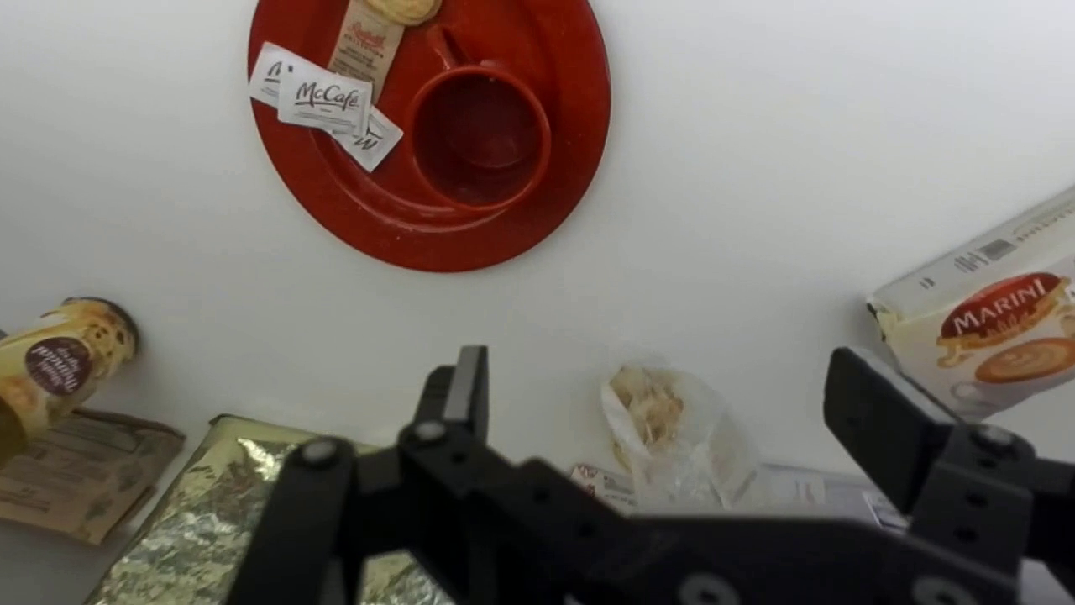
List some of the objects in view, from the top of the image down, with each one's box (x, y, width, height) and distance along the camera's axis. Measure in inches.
red plate: [248, 0, 363, 272], 19.1 in
brown paper packet: [328, 0, 77, 103], 17.0 in
red cup: [406, 24, 146, 189], 18.0 in
white sugar packet: [249, 42, 63, 66], 16.9 in
white sugar packet: [277, 64, 95, 69], 17.4 in
white sugar packet: [331, 107, 72, 65], 18.4 in
white box: [869, 187, 206, 234], 16.9 in
gold foil package: [0, 298, 138, 168], 19.1 in
clear plastic bag: [601, 363, 167, 150], 18.6 in
brown paper packet: [0, 409, 185, 135], 22.4 in
gold foil package: [86, 416, 365, 189], 19.5 in

